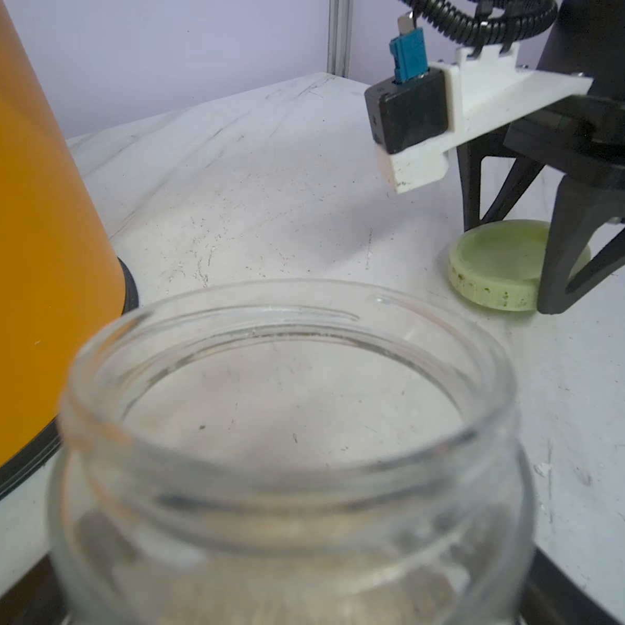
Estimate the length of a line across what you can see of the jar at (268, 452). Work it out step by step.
True size ≈ 22.0 cm
Edges: (61, 452), (522, 452)
Size in pixels = 522 - 61 = 461 px
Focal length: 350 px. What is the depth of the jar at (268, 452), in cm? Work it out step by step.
Distance from the camera = focal length * true size / size in pixels = 350 * 22.0 / 461 = 16.7 cm
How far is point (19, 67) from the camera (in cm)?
14.4
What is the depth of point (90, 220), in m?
0.193
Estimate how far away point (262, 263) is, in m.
0.270
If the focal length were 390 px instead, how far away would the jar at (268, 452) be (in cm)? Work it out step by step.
Distance from the camera = focal length * true size / size in pixels = 390 * 22.0 / 461 = 18.6 cm
